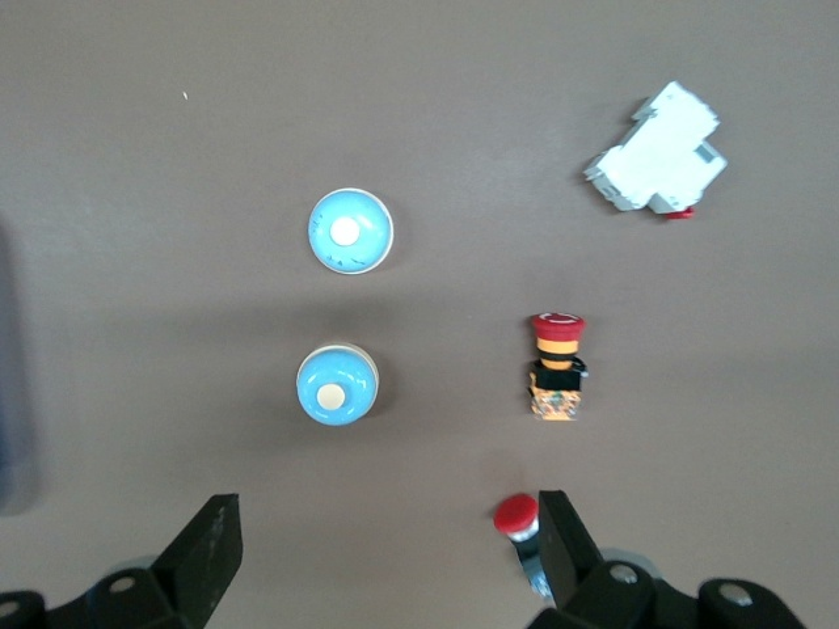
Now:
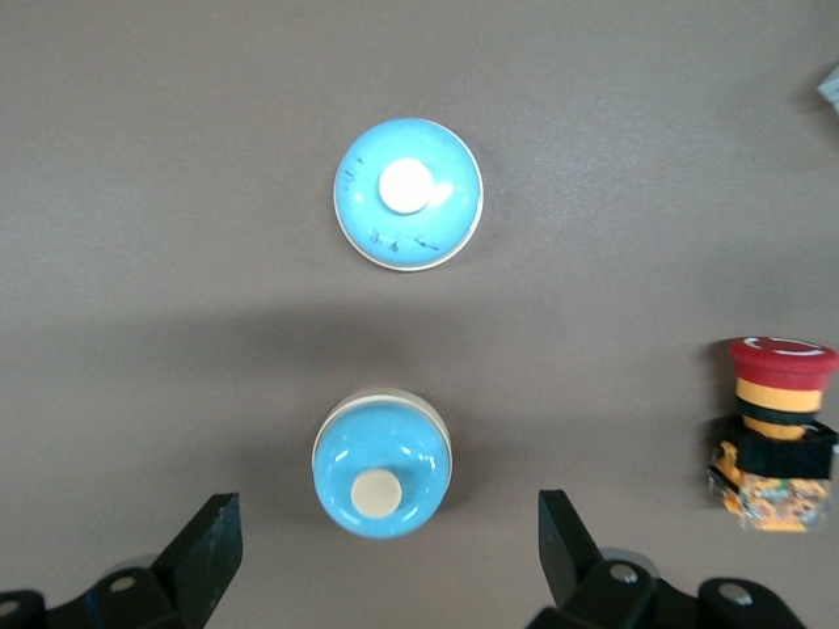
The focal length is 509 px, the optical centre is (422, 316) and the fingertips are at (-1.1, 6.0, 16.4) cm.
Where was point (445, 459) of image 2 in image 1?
[372, 381]
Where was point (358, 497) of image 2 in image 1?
[321, 398]
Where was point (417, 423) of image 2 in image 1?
[356, 361]
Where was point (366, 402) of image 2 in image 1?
[327, 349]
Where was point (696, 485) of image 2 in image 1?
[520, 399]
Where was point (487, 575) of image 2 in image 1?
[400, 452]
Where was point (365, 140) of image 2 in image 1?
[324, 204]
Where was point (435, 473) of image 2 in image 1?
[366, 389]
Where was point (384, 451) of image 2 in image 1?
[336, 375]
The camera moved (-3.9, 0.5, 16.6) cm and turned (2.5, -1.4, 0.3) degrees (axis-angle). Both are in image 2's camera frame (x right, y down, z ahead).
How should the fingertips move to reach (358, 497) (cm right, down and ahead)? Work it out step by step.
Match in image 1: (321, 398)
Lens distortion: small
Corrected for the turn = (321, 398) rotated by (-2.5, 1.4, -0.3) degrees = (334, 421)
Parallax in y = 421 - 497 = -76 px
Pixels from centre = 421 - 316 = 105 px
Depth = (focal length * move down - pixels from centre * move ahead) / parallax = (509 * 0.5 - 105 * 16.6) / (-76) = (254.5 - 1743) / (-76) = -1488.5 / (-76) = 19.6 cm
Right of the camera = (x - centre x) * depth / focal length = (358 - 422) * 19.6 / 509 = -2.5 cm
Down from the camera = (y - centre y) * depth / focal length = (497 - 316) * 19.6 / 509 = 7.0 cm
From the fingertips = (right, down, depth) - fingertips = (-2.5, 7.0, 19.6) - (-1.1, 6.0, 16.4) = (-1.4, 1.0, 3.2) cm
Between the fingers? no
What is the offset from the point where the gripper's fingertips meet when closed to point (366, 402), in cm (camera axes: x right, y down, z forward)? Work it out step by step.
Match in image 1: (327, 349)
Lens distortion: small
Corrected for the turn = (327, 349) rotated by (-2.5, 1.4, -0.3) degrees = (340, 372)
Parallax in y = 372 - 402 = -30 px
Pixels from centre = 372 - 316 = 56 px
Depth = (focal length * move down - pixels from centre * move ahead) / parallax = (509 * 0.5 - 56 * 16.6) / (-30) = (254.5 - 929.6) / (-30) = -675.1 / (-30) = 22.5 cm
Right of the camera = (x - centre x) * depth / focal length = (366 - 422) * 22.5 / 509 = -2.5 cm
Down from the camera = (y - centre y) * depth / focal length = (402 - 316) * 22.5 / 509 = 3.8 cm
From the fingertips = (right, down, depth) - fingertips = (-2.5, 3.8, 22.5) - (-1.1, 6.0, 16.4) = (-1.4, -2.2, 6.1) cm
Between the fingers? no
